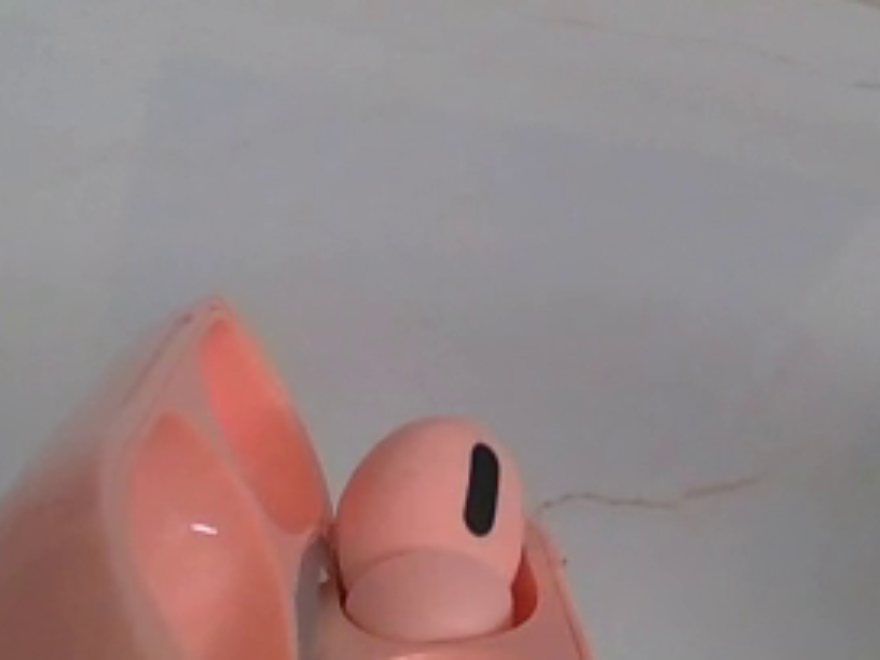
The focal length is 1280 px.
Question: Camera distance of the seated earbud? I need it in m.
Answer: 0.09 m

